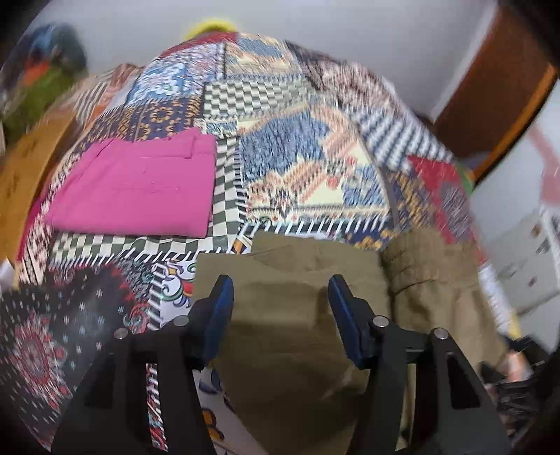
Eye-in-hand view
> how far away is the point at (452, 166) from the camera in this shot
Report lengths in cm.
About 30.7 cm.
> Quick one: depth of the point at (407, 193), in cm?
Close to 22.5 cm.
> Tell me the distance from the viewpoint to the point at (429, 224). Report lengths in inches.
8.8 in, roughly.
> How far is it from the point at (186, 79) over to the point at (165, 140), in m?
I get 0.188 m.
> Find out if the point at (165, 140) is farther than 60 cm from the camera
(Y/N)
N
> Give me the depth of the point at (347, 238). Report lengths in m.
It's about 0.192 m away.
